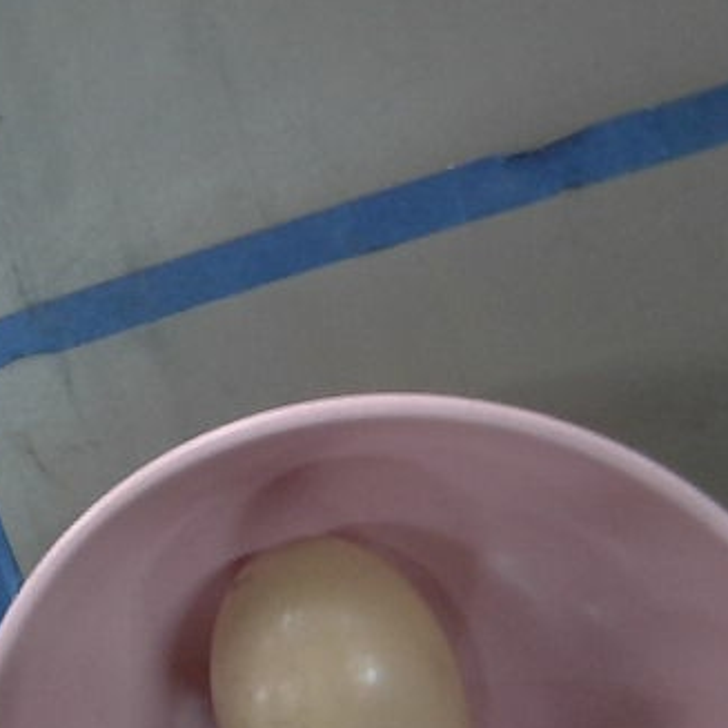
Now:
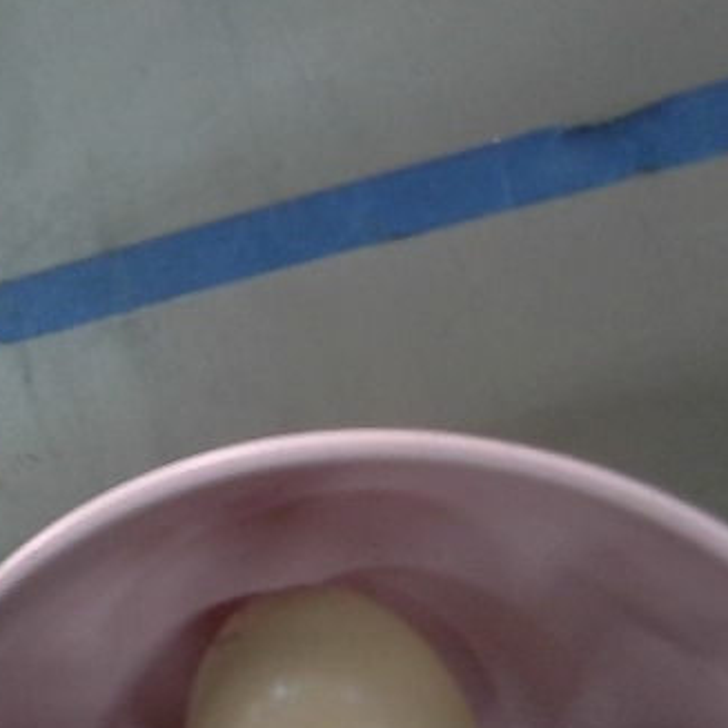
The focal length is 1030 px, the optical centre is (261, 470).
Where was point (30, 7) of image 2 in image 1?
[59, 73]
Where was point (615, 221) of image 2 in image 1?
[550, 229]
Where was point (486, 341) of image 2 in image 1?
[451, 332]
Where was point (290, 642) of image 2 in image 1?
[304, 582]
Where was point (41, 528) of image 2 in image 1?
[84, 509]
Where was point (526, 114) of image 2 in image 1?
[473, 146]
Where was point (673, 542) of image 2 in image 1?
[599, 469]
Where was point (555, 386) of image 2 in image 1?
[509, 366]
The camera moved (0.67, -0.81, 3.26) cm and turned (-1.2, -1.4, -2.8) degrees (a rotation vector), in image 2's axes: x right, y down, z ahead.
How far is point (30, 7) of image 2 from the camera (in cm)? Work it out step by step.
Same point in image 1: (59, 73)
Lens distortion: small
Corrected for the turn = (59, 73) rotated by (1.2, 1.4, 2.8) degrees = (104, 41)
Shift in x = 104 − 30 = 74 px
Pixels from centre = 104 − 261 = -157 px
Depth = (focal length × move right − pixels from centre × move ahead) / shift = (1030 × 0.67 − (-157) × 3.26) / 74 = (690.1 − (-511.82)) / 74 = 1201.92 / 74 = 16.2 cm
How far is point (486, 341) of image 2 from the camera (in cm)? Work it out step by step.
Same point in image 1: (451, 332)
Lens distortion: small
Corrected for the turn = (451, 332) rotated by (1.2, 1.4, 2.8) degrees = (485, 319)
Shift in y = 319 − 341 = -22 px
Pixels from centre = 319 − 470 = -151 px
Depth = (focal length × move down − pixels from centre × move ahead) / shift = (1030 × (-0.81) − (-151) × 3.26) / (-22) = (-834.3 − (-492.26)) / (-22) = -342.04 / (-22) = 15.5 cm
